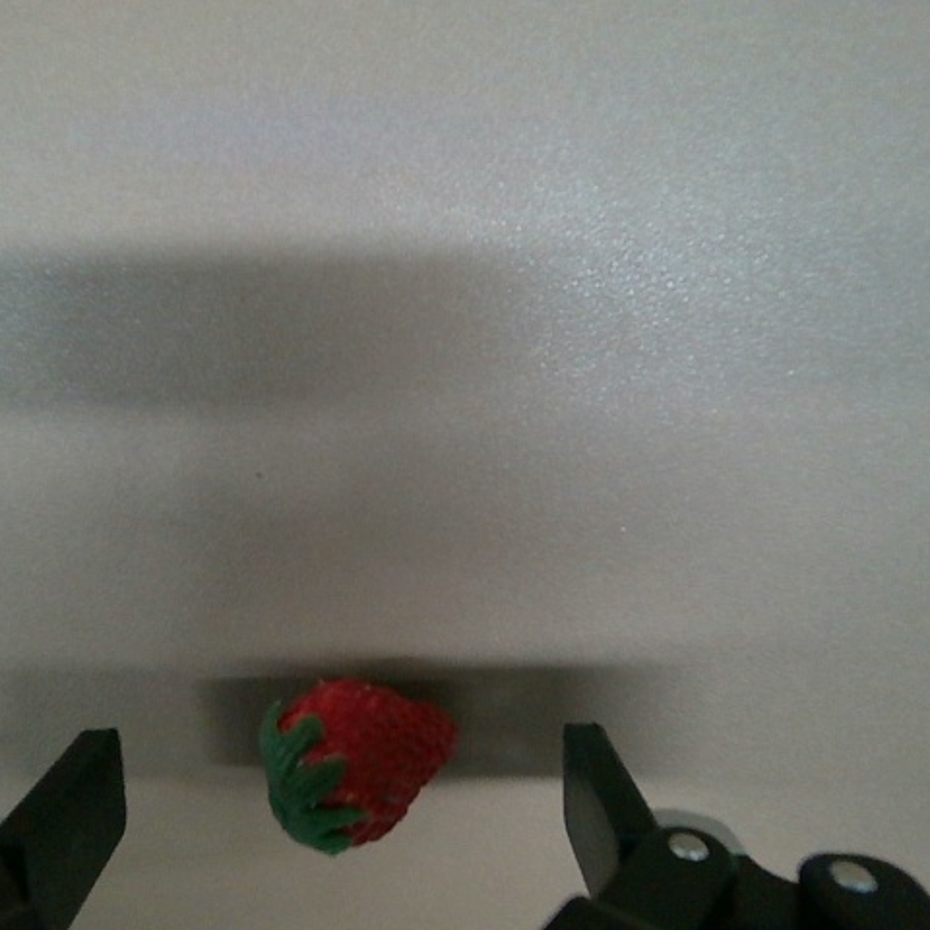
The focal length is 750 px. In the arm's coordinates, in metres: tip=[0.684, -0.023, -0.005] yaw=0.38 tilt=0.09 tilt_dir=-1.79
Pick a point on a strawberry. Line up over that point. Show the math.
Strawberry: pixel (353, 750)
Going straight down, the gripper lands at: (345, 740)
Gap right in the image ≈ 0.003 m
Gap up in the image ≈ 0.008 m
Image right, in the arm's axes = (cos(yaw), sin(yaw)) = (cos(0.38), sin(0.38)) = (0.929, 0.371)
Image up, in the arm's axes = (-sin(yaw), cos(yaw)) = (-0.371, 0.929)
Move = gap right * image right + gap up * image up = 0.003 * (0.929, 0.371) + 0.008 * (-0.371, 0.929) = (0.000, 0.009) m
Goal = tip + move = (0.684, -0.023) + (0.000, 0.009) = (0.684, -0.014) m
Length of the move = sqrt(0.000^2 + 0.009^2) = 0.009 m
Lined up before the move (within 0.02 m)? 0.009 < 0.02, so yes
